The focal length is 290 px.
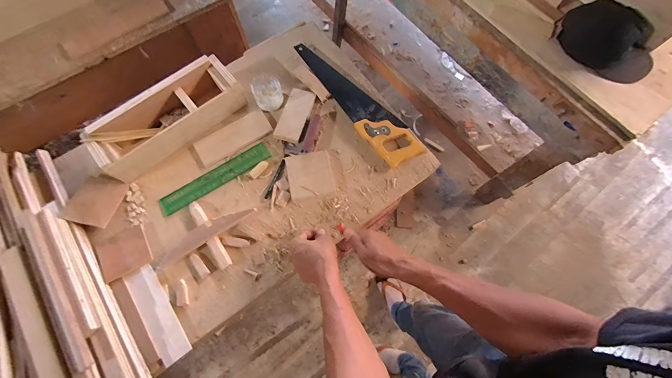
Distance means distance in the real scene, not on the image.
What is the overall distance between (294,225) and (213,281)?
188 mm

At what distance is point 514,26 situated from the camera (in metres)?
0.880

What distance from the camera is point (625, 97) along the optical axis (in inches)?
31.05

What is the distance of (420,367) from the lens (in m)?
1.036

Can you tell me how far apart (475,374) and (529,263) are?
1.094m

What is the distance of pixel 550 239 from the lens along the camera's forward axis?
1372 mm

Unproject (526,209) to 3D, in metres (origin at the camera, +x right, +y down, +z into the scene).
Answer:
(0.936, 0.100, 1.428)

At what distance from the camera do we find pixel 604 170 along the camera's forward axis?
148.2 cm

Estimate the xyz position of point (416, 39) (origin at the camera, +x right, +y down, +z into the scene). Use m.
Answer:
(0.500, -0.929, 1.813)

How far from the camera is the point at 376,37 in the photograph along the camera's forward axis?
6.037 feet

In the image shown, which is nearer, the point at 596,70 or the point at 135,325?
the point at 135,325

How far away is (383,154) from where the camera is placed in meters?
0.649

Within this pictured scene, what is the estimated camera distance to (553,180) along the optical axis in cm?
147.5

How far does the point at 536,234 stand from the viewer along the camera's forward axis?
138.1 centimetres

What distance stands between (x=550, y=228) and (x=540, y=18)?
0.958 m

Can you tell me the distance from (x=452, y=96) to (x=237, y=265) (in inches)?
62.24

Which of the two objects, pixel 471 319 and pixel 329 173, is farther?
pixel 329 173

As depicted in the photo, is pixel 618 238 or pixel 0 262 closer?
pixel 0 262

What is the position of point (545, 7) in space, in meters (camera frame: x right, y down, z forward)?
(0.647, -0.562, 0.899)

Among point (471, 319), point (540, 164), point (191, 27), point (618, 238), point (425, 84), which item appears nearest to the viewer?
point (471, 319)

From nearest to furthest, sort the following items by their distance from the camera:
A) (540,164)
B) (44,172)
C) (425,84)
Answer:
(44,172) → (540,164) → (425,84)

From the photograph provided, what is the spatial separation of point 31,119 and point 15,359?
0.649 m

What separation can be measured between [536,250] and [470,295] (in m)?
1.211
